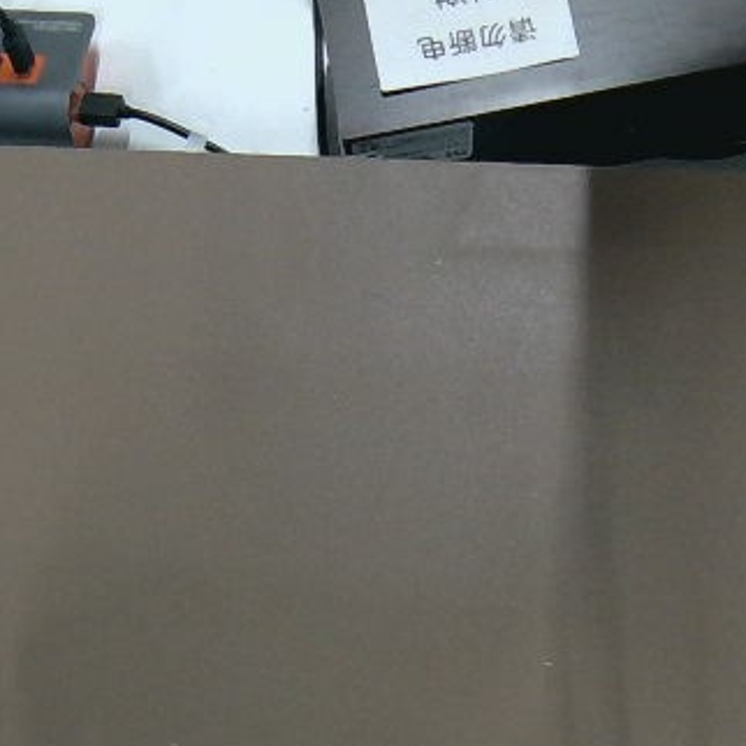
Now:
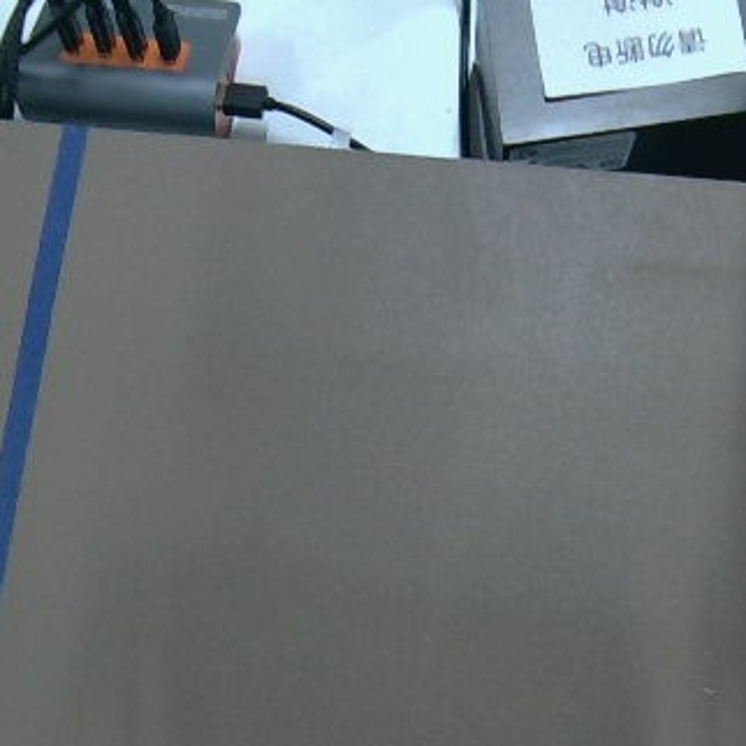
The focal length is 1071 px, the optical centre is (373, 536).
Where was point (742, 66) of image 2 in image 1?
[572, 52]
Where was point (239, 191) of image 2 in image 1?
[79, 198]
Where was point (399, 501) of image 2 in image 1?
[248, 494]
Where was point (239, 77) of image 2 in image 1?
[98, 87]
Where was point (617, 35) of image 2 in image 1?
[450, 28]
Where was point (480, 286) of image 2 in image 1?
[318, 279]
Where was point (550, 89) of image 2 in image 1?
[385, 83]
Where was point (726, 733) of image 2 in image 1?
[573, 700]
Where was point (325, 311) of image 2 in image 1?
[168, 312]
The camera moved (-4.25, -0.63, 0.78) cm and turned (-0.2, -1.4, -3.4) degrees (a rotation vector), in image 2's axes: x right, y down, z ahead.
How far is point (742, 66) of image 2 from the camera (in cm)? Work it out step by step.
Same point in image 1: (572, 52)
Lens distortion: small
With the camera's turn undone = (572, 52) rotated by (0.2, 1.4, 3.4) degrees = (628, 58)
Shift in x = 628 - 742 = -114 px
Pixels from centre = 628 - 373 = 255 px
Depth = (focal length * move right - pixels from centre * move ahead) / shift = (1071 * (-4.25) - 255 * 0.78) / (-114) = (-4551.75 - 198.9) / (-114) = -4750.65 / (-114) = 41.7 cm
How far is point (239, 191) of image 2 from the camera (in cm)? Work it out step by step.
Same point in image 1: (79, 198)
Lens distortion: small
With the camera's turn undone = (79, 198) rotated by (0.2, 1.4, 3.4) degrees = (127, 180)
Shift in x = 127 - 239 = -112 px
Pixels from centre = 127 - 373 = -246 px
Depth = (focal length * move right - pixels from centre * move ahead) / shift = (1071 * (-4.25) - (-246) * 0.78) / (-112) = (-4551.75 - (-191.88)) / (-112) = -4359.87 / (-112) = 38.9 cm
